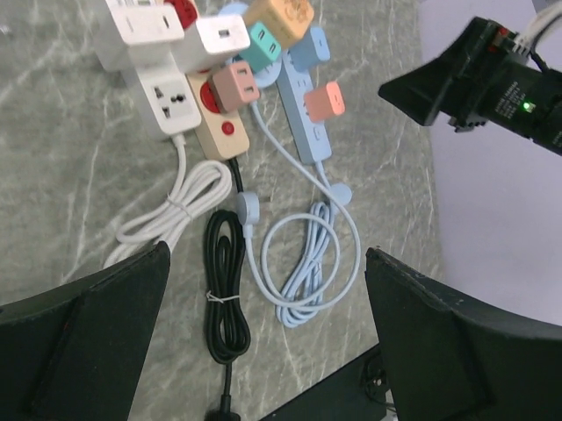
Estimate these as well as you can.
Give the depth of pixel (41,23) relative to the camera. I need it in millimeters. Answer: 292 millimeters
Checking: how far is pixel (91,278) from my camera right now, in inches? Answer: 4.0 inches
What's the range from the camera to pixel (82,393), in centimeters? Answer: 8.5 centimeters
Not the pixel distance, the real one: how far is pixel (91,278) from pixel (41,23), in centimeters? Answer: 30.2 centimeters
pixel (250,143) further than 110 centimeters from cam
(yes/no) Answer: No
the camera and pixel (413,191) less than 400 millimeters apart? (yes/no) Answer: No
